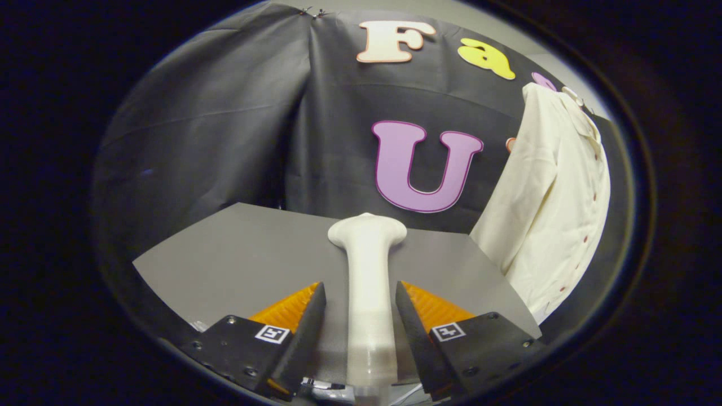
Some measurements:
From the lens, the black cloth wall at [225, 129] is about 273 millimeters away.
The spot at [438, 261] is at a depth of 262 millimeters.
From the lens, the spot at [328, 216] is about 609 millimeters away.
